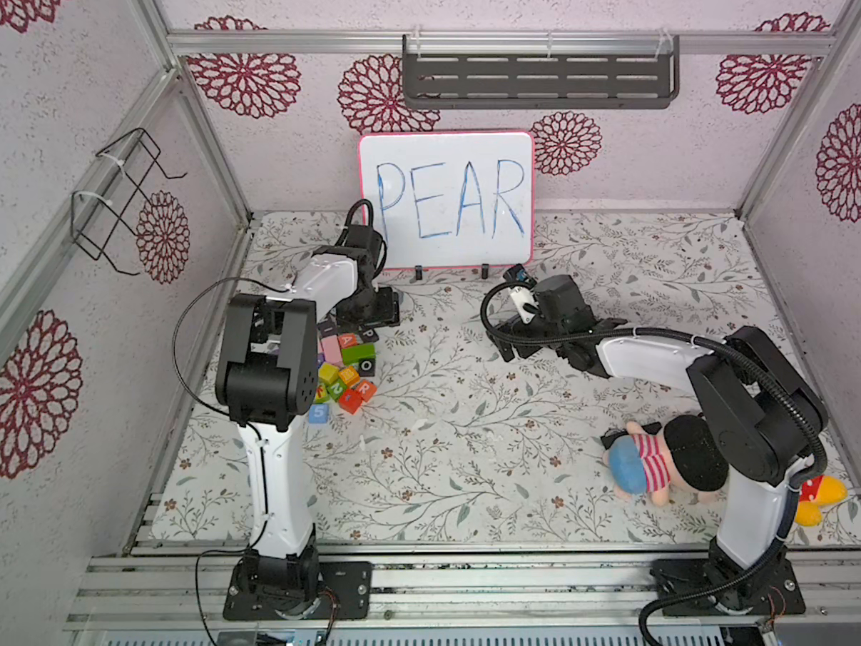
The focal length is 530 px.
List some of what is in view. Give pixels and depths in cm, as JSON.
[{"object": "yellow plush toy red dress", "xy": [817, 492], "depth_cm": 79.4}, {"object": "pink framed whiteboard", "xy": [441, 200], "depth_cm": 107.0}, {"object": "striped plush doll", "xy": [675, 460], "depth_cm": 80.6}, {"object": "long green block", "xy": [352, 355], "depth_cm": 99.5}]
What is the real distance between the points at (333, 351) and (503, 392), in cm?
32.4
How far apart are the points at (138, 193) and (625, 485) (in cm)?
87.7
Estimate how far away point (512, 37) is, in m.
0.94
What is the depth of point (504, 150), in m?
1.06
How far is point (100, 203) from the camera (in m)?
0.75
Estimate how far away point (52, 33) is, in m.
0.71
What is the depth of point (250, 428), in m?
0.58
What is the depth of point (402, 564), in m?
0.78
